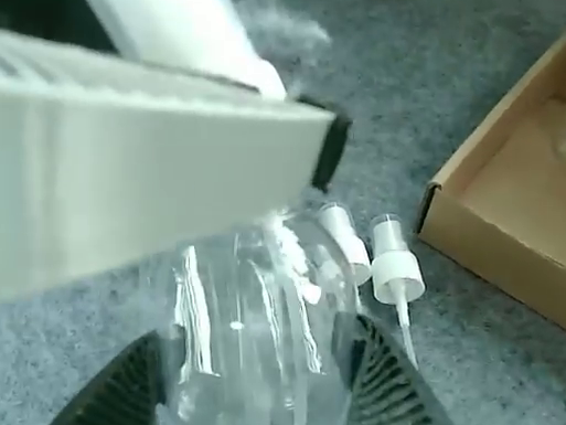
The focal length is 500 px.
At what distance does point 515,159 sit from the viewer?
0.29 m

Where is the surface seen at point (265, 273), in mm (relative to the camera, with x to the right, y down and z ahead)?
(-4, 15, 118)

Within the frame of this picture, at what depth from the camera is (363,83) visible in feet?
1.12

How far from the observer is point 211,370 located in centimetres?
11.9

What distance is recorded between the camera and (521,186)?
0.912 ft

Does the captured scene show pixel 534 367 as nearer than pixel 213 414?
No

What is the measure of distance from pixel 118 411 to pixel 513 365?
0.612ft

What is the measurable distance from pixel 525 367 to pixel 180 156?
207 mm

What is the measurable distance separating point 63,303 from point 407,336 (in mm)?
167

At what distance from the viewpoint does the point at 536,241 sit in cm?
25.4

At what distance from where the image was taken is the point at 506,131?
29.0cm

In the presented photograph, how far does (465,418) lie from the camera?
204 millimetres

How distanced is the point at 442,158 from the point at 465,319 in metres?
0.10

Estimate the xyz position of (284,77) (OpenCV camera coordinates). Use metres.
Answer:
(0.001, -0.093, 0.349)

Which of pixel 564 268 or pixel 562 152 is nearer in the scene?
pixel 564 268

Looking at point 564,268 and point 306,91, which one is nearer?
point 564,268

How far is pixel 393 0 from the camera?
40.4 cm

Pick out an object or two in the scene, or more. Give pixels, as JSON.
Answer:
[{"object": "clear bottle", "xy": [244, 344]}]
